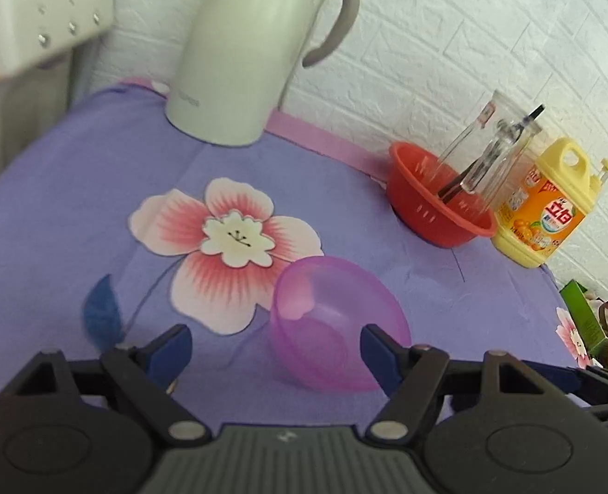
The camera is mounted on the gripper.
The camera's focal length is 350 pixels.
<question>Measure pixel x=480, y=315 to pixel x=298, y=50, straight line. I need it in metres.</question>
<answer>0.366</answer>
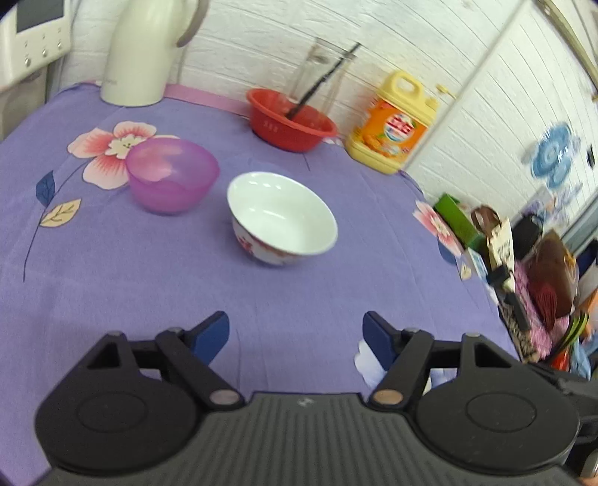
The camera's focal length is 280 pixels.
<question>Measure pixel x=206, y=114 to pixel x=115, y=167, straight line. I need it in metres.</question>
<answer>0.243</answer>
